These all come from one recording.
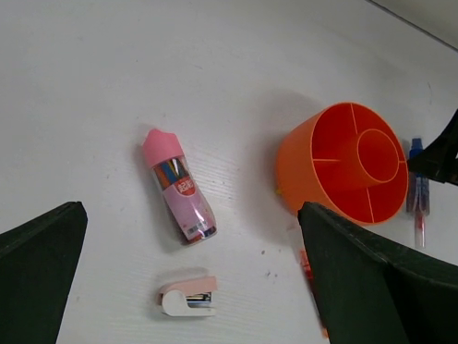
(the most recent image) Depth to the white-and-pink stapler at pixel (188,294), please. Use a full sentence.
Measured from the camera, the white-and-pink stapler at pixel (188,294) is 0.373 metres away.

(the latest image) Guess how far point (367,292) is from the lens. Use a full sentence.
Seen from the camera, point (367,292) lies at a depth of 0.093 metres.

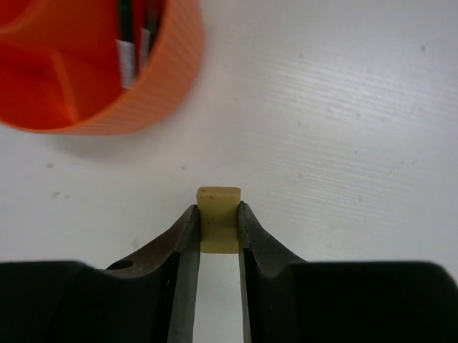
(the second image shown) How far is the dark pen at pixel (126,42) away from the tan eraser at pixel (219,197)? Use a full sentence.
distance from the dark pen at pixel (126,42) to the tan eraser at pixel (219,197) is roughly 0.104 metres

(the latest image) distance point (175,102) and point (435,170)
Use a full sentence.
The real-world distance between point (175,102) and point (435,170) is approximately 0.200 metres.

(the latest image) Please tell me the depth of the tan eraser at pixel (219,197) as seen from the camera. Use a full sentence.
The depth of the tan eraser at pixel (219,197) is 0.134 metres.

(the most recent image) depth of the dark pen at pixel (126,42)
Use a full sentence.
Relative to the camera, the dark pen at pixel (126,42) sits at a depth of 0.159 metres.

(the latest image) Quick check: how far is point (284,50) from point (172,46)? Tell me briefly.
From point (284,50) to point (172,46) it is 0.106 metres.

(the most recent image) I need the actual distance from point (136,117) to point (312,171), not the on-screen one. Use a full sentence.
Point (312,171) lies at a distance from point (136,117) of about 0.136 metres.

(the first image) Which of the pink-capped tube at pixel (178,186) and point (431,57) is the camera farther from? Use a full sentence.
Measured from the camera, the farther of the pink-capped tube at pixel (178,186) and point (431,57) is point (431,57).

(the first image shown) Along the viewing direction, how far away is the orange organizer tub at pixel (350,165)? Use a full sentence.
The orange organizer tub at pixel (350,165) appears at a camera distance of 0.395 metres.

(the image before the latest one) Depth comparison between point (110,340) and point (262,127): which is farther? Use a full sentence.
Between point (262,127) and point (110,340), the one that lies farther from the camera is point (262,127).

